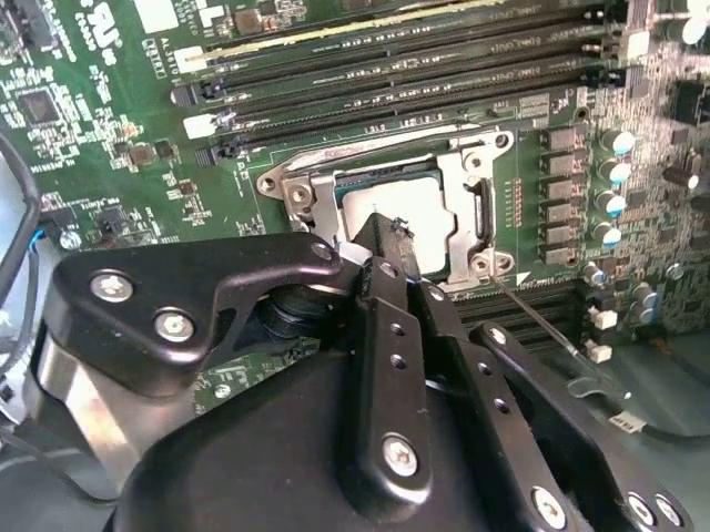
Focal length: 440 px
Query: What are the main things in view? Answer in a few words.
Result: Green motherboard, CPU and socket, memory slots, capacitors, cables, black robot gripper
Query: distance camera the cpu at (404, 211)
In cm, please. Digits only.
Result: 18.0
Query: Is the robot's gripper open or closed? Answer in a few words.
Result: Closed, or nearly closed
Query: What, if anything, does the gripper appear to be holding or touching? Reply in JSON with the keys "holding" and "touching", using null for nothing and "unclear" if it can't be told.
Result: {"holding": "unclear", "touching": "unclear"}
Query: Taking depth into account, what's the distance between the cpu at (404, 211) and the point at (543, 320) (cm)? Digits only.
Result: 9.2
Query: Which object has the greater depth, the point at (543, 320) or the spot at pixel (279, 407)?
Result: point at (543, 320)
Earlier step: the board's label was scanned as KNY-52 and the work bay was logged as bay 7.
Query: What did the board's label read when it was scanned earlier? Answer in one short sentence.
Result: The board's label read KNY-52.
